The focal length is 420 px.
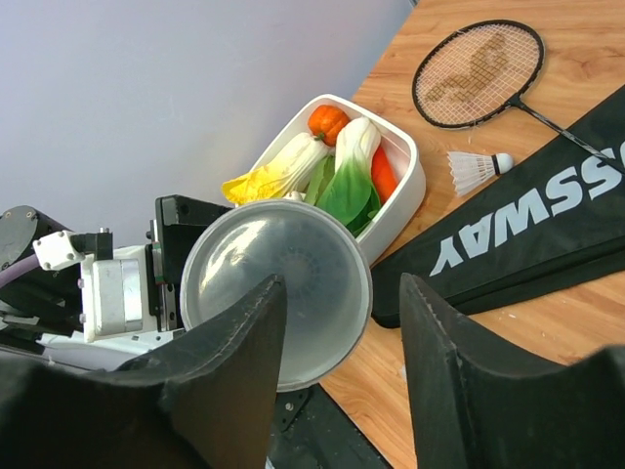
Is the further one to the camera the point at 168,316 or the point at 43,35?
the point at 43,35

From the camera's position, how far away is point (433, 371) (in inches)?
3.46

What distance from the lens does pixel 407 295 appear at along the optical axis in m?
0.12

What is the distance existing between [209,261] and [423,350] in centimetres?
8.3

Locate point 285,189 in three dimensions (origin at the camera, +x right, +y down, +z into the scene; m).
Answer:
(-0.045, -0.080, 0.740)

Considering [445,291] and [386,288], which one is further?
[386,288]

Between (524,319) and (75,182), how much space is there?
2.286 ft

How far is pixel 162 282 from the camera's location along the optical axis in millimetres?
290

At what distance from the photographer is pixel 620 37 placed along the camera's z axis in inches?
19.67

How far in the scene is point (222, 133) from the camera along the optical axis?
2.632 ft

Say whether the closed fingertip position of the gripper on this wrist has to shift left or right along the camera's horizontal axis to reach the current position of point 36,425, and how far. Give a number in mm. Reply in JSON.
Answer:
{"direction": "left", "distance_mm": 29}

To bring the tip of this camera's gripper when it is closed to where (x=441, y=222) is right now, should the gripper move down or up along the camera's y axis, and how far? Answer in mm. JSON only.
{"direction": "up", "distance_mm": 33}

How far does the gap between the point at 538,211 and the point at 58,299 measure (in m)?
0.47

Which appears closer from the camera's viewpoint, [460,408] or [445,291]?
[460,408]

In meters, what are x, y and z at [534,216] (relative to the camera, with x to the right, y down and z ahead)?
(0.253, -0.021, 0.458)

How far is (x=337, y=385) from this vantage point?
1.819 ft

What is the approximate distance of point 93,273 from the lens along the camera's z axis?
25.4 centimetres

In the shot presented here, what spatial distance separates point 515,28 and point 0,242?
69.8cm

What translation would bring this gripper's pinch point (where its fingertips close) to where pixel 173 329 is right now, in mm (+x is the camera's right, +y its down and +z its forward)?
(-100, 48, 145)

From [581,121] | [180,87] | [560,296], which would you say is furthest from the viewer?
[180,87]

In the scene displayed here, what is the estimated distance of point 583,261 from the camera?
1.340ft

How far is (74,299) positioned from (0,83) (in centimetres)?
47.3

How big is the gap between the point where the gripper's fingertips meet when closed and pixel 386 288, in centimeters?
41.1

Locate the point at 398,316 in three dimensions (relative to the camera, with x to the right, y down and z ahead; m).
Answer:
(0.108, 0.101, 0.515)

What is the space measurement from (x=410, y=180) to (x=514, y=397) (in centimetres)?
51.0

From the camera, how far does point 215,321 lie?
0.332 ft

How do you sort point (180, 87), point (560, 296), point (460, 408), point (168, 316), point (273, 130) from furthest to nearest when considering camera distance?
point (273, 130) → point (180, 87) → point (560, 296) → point (168, 316) → point (460, 408)
